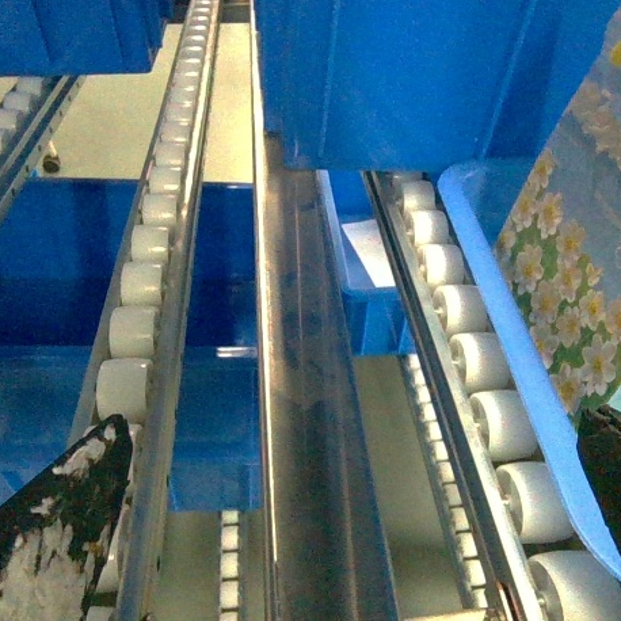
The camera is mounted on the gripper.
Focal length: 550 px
- Pulling the blue bin at 429,71 to centre it in the picture: is the leading edge its right or left side?
- left
- Which half of a mirrored copy of this photo contains the blue bin at 429,71, left or right?
- left
